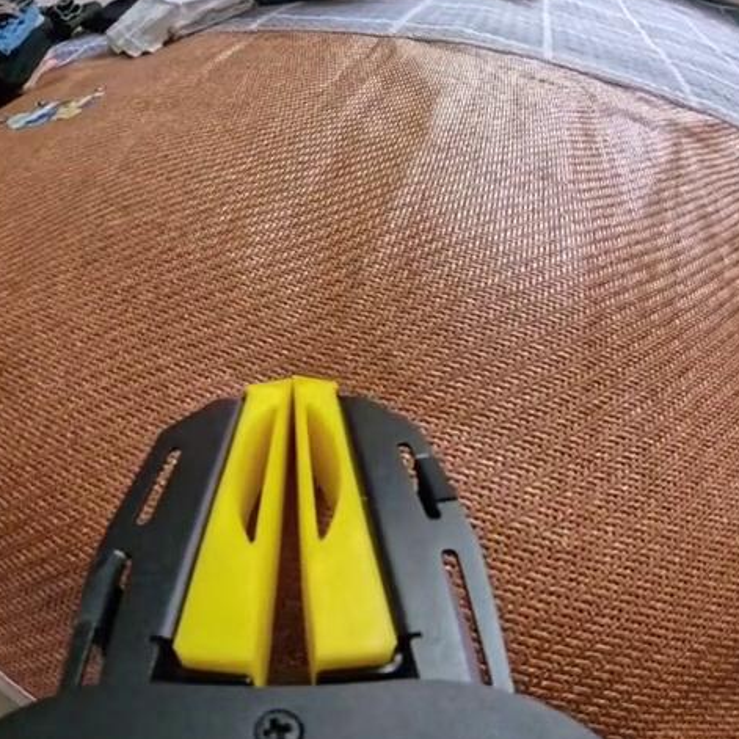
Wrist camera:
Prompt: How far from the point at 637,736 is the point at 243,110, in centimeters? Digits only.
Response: 57.1

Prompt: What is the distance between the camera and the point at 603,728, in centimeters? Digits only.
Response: 13.0

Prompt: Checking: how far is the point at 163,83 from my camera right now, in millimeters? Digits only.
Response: 492

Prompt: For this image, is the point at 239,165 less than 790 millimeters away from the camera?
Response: yes

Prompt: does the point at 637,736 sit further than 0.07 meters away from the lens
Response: yes

